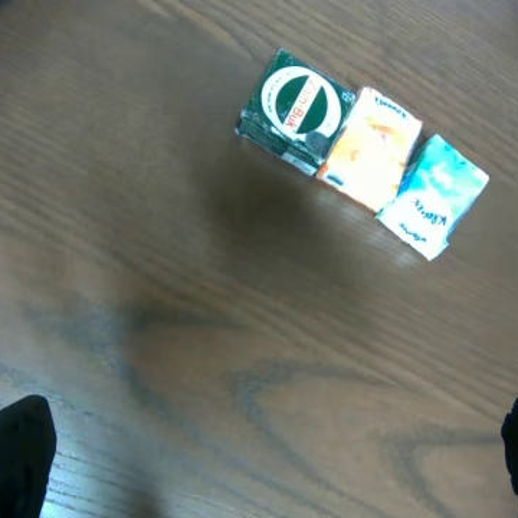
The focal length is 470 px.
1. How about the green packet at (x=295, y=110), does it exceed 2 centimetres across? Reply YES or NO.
YES
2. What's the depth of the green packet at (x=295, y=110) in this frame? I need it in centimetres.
30.6 centimetres
